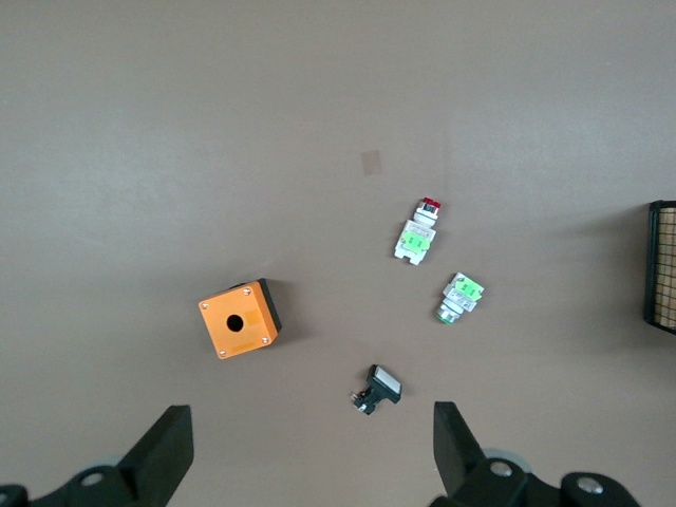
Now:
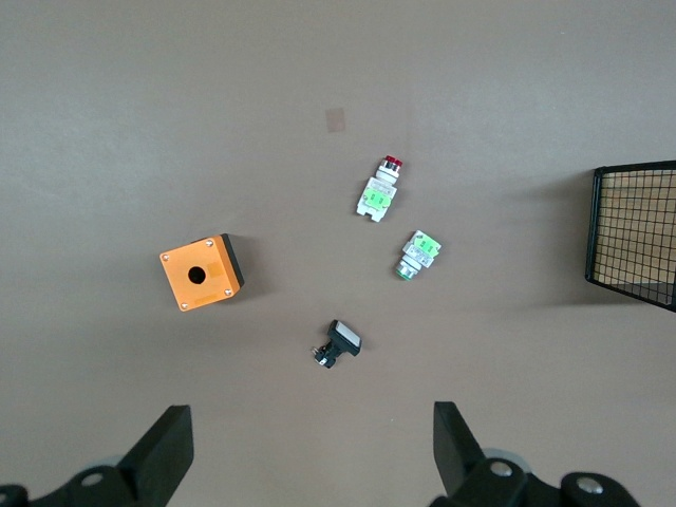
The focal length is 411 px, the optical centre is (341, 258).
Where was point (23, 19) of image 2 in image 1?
[78, 83]
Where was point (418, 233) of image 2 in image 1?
[459, 276]
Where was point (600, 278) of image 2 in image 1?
[662, 321]
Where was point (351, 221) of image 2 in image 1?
[389, 264]
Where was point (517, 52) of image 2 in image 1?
[559, 86]
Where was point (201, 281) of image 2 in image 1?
[239, 329]
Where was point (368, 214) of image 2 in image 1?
[406, 258]
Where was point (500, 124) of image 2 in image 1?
[543, 160]
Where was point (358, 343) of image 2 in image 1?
[398, 390]
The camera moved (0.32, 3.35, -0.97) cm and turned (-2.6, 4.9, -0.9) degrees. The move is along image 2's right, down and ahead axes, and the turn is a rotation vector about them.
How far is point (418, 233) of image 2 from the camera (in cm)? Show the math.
Same point in image 1: (459, 276)
Lens distortion: small
Corrected for the turn = (459, 276) rotated by (2.6, -4.9, 0.9) degrees = (422, 259)
Shift in y = 259 - 233 = 26 px
Pixels from centre = 259 - 258 = 1 px
Depth = (focal length * move down - pixels from centre * move ahead) / shift = (411 * 3.35 - 1 * (-0.97)) / 26 = (1376.85 - (-0.97)) / 26 = 1377.82 / 26 = 53.0 cm
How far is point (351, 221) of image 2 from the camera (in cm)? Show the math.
Same point in image 1: (389, 264)
Lens distortion: small
Corrected for the turn = (389, 264) rotated by (2.6, -4.9, 0.9) degrees = (354, 246)
Shift in y = 246 - 221 = 25 px
Pixels from centre = 246 - 258 = -12 px
Depth = (focal length * move down - pixels from centre * move ahead) / shift = (411 * 3.35 - (-12) * (-0.97)) / 25 = (1376.85 - 11.64) / 25 = 1365.21 / 25 = 54.6 cm
